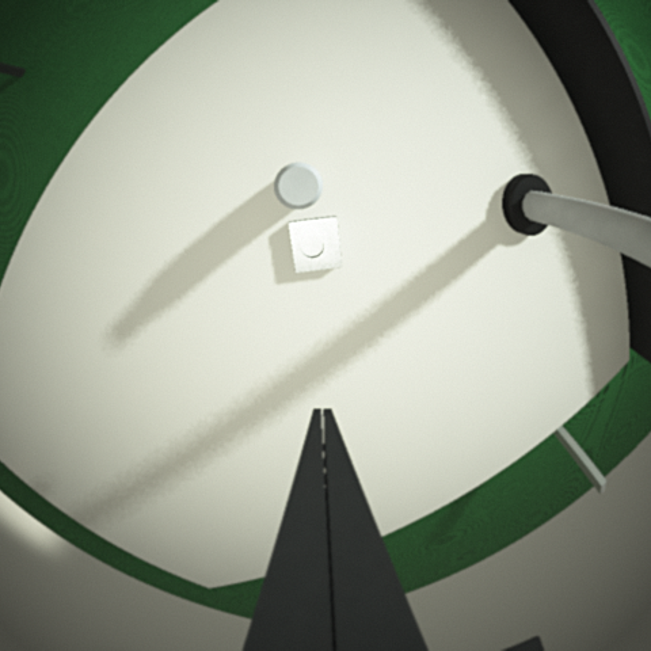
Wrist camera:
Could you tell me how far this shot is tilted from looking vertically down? 26 degrees.
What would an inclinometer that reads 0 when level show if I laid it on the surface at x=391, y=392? 0 degrees.
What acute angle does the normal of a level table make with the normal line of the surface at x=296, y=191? 0 degrees.
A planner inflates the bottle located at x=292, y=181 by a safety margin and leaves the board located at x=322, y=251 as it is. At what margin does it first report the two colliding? 1.9 centimetres.
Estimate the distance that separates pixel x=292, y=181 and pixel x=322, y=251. 15.6 centimetres.
